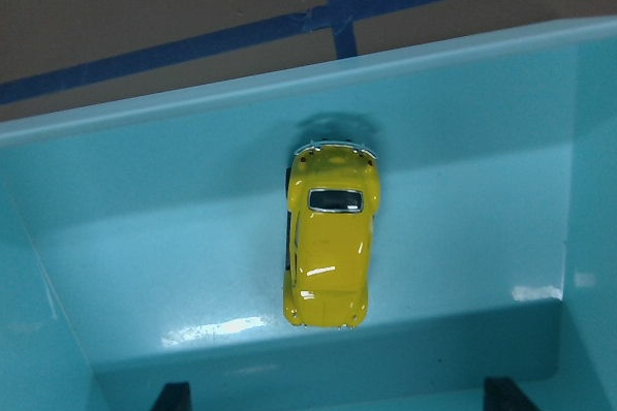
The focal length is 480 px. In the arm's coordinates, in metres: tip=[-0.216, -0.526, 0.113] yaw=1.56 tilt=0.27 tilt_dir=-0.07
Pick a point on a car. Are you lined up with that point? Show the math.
Car: at (332, 180)
Spot straight below the gripper: (325, 270)
Gap right in the picture ~ 0.004 m
Gap up in the picture ~ 0.045 m
Picture right, in the arm's axes = (cos(yaw), sin(yaw)) = (cos(1.56), sin(1.56)) = (0.011, 1.000)
Picture up, in the arm's axes = (-sin(yaw), cos(yaw)) = (-1.000, 0.011)
Move = gap right * picture right + gap up * picture up = 0.004 * (0.011, 1.000) + 0.045 * (-1.000, 0.011) = (-0.045, 0.004) m
New position = tip + move = (-0.216, -0.526) + (-0.045, 0.004) = (-0.261, -0.522) m
Length of the move = sqrt((-0.045)**2 + 0.004**2) = 0.045 m
Lined up (within 0.02 m)? 0.045 >= 0.02, so no
